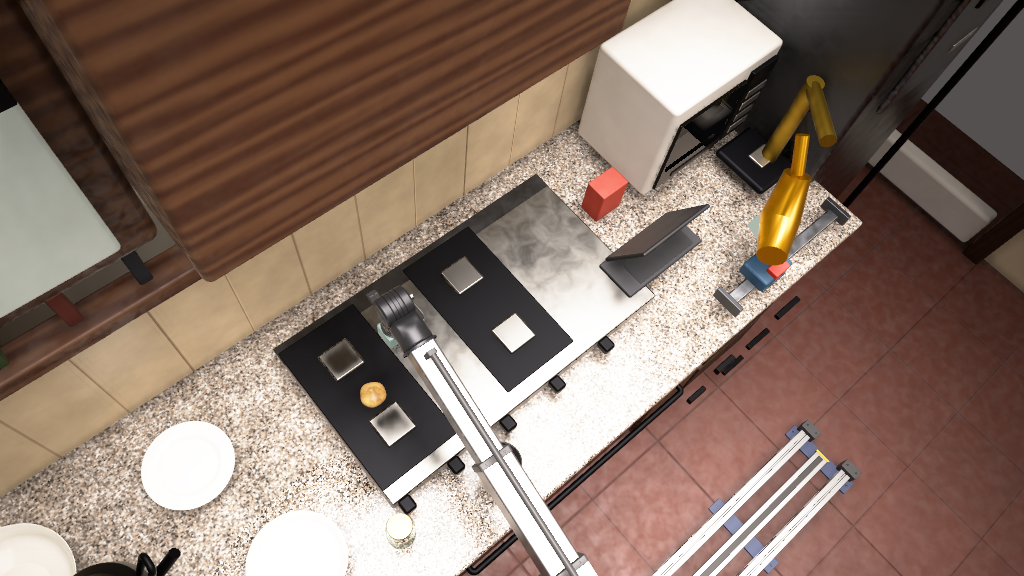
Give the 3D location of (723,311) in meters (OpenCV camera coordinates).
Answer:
(0.610, 0.068, 2.249)

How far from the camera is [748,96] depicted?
7.337 ft

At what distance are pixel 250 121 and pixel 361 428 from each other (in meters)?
1.07

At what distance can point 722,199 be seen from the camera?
7.957ft

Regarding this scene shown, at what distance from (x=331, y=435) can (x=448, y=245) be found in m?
0.61

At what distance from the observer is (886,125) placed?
8.814ft

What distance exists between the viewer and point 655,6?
2.28 metres

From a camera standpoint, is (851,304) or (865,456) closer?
(865,456)

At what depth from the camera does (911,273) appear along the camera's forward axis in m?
3.44

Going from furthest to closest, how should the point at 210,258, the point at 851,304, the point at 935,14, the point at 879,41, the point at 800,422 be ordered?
the point at 851,304 > the point at 800,422 > the point at 879,41 > the point at 935,14 > the point at 210,258

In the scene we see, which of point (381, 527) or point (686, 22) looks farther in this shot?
point (686, 22)

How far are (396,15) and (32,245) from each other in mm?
664

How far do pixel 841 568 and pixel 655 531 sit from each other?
2.267 ft

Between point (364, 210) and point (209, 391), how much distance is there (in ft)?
2.02

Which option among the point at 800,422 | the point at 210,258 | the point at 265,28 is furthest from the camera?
the point at 800,422

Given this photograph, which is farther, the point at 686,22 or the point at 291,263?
the point at 686,22

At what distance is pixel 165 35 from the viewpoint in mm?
854

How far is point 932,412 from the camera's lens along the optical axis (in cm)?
315.0

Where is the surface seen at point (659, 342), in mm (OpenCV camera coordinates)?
(414, 153, 2187)

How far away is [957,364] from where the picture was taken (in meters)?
3.26

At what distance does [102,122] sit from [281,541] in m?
1.17

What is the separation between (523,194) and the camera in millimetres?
2314

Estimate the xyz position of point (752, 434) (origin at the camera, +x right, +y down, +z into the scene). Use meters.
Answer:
(0.938, 0.571, 3.040)
